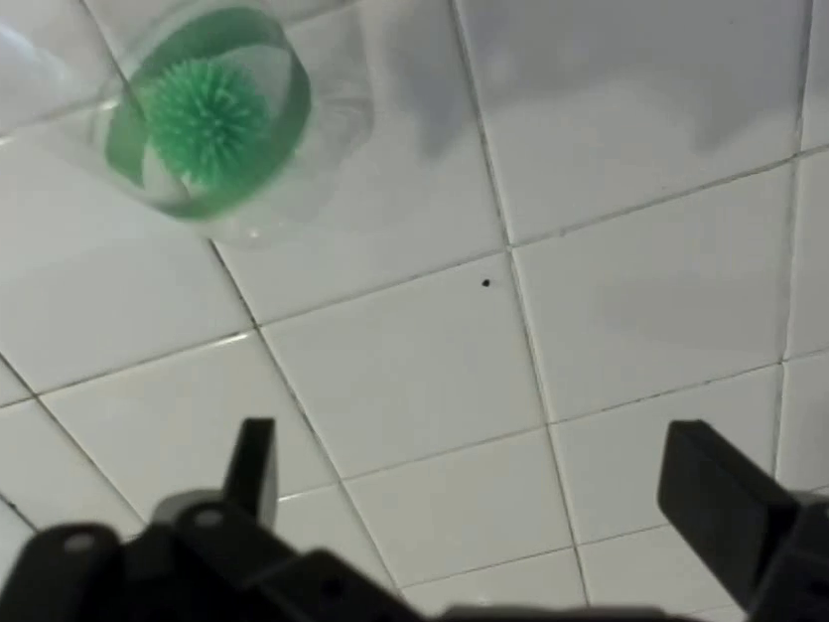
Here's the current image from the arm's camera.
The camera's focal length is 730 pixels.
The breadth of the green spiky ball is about 0.041 meters.
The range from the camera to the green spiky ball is 0.241 meters.
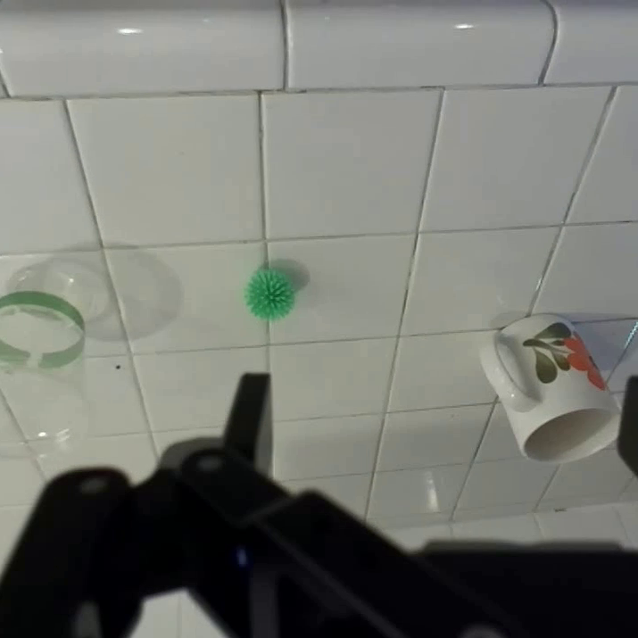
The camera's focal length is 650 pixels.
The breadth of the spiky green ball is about 0.036 meters.
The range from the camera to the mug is 0.522 meters.
